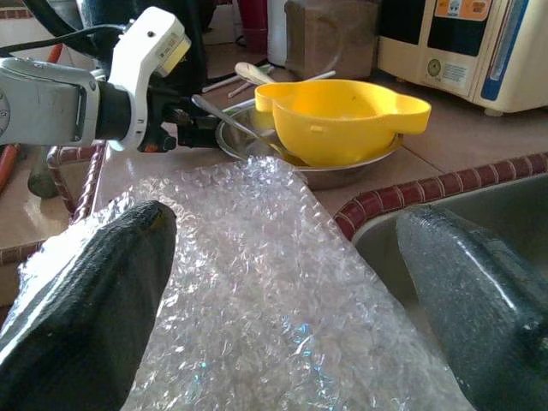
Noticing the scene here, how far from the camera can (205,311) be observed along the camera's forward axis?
0.146 meters

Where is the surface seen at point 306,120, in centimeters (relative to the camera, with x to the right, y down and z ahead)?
(2.5, -5.9, 25.0)

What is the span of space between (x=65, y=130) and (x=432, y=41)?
15.37 inches

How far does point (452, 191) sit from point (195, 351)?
244mm

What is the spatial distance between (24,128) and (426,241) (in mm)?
263

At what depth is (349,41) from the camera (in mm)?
464

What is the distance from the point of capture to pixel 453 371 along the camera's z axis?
0.248ft

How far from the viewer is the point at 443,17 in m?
0.371

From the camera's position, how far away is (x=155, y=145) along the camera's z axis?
1.011 ft

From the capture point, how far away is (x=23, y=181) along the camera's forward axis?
54.9cm

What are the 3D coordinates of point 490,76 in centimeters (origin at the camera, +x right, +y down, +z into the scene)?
(21.9, -12.5, 33.8)

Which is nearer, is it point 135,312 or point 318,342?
point 135,312

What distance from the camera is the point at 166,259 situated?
0.092 m

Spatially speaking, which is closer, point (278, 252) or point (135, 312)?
point (135, 312)

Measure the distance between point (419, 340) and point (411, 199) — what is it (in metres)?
0.167

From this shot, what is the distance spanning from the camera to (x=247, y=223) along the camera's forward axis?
183 millimetres

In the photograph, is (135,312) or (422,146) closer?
(135,312)

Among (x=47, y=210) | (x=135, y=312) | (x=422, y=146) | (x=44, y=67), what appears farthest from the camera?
(x=47, y=210)

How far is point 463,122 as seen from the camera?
0.370 m

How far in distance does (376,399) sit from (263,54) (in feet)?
2.319

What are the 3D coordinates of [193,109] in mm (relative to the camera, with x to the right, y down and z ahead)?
(-74, -87, 324)

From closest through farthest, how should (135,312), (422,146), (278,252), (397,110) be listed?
(135,312) < (278,252) < (397,110) < (422,146)

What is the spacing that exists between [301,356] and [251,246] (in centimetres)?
6.2
